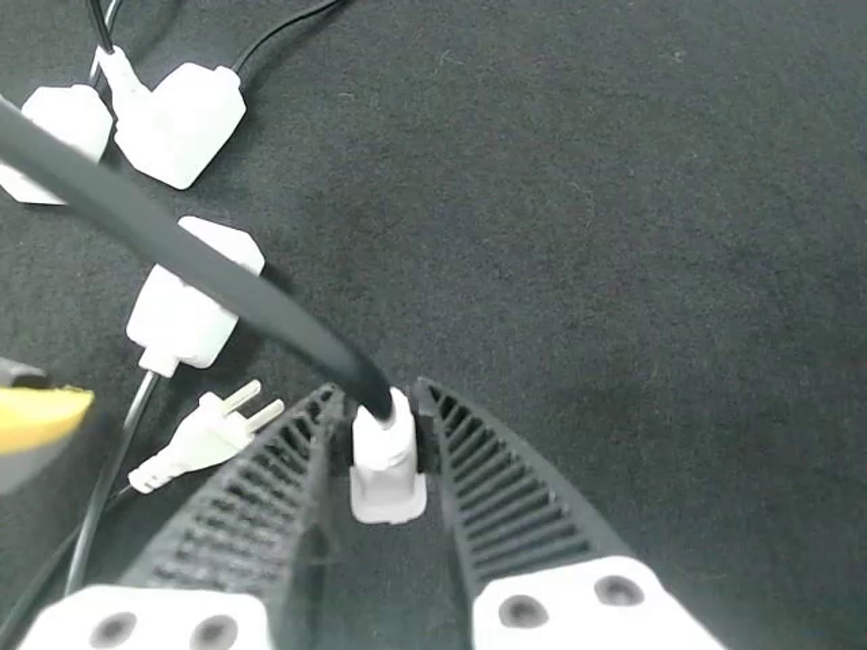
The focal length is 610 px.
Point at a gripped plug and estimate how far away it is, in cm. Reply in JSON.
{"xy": [388, 473], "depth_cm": 11.9}
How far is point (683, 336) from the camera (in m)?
0.21
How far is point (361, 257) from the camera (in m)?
0.23
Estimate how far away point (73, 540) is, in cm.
19.6
